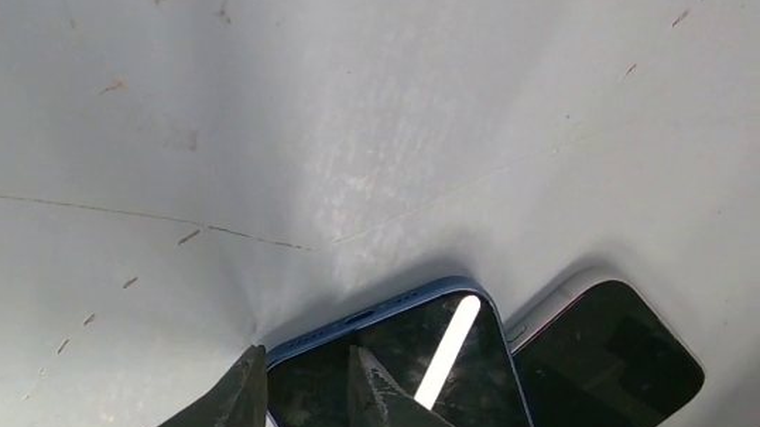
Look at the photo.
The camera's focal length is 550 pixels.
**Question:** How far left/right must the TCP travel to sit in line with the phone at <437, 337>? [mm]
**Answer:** 36 mm right

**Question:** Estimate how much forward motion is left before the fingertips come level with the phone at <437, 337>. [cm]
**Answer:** 0.7 cm

